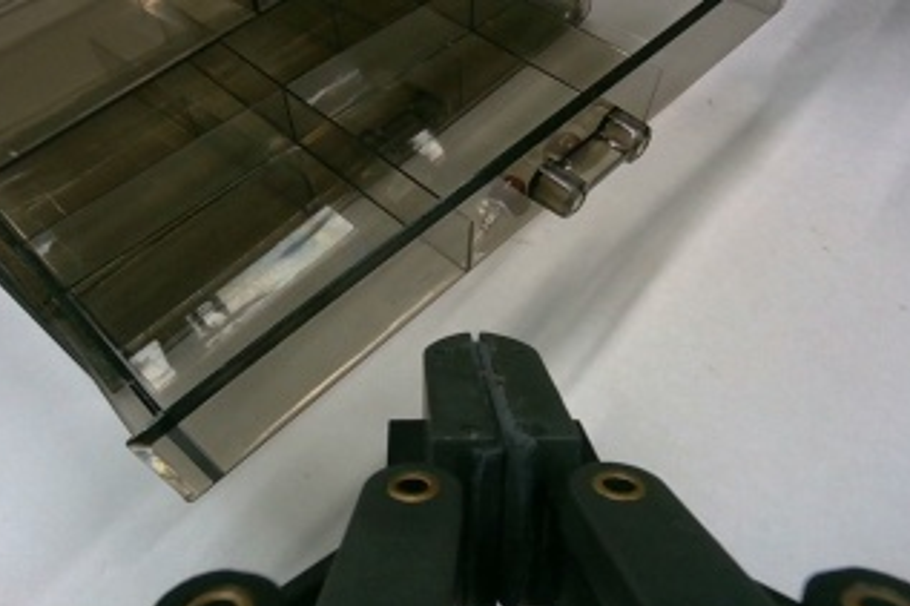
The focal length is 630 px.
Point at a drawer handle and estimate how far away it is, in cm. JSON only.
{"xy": [584, 159], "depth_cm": 14.5}
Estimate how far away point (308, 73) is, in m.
0.17
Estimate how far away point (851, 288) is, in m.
0.18
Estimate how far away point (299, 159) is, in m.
0.18
